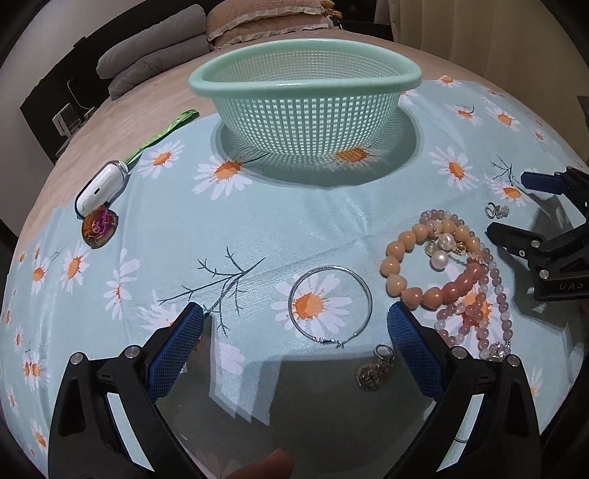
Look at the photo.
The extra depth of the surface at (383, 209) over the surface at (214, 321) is 3.1 cm.
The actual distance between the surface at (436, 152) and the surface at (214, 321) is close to 22.8 cm.
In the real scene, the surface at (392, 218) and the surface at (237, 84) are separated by 13.1 cm, point to point.
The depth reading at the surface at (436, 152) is 17.6 cm.
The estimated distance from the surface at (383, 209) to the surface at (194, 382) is 15.9 cm.
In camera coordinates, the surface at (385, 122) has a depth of 16.5 cm.
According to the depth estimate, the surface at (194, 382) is 9.7 cm from the camera.
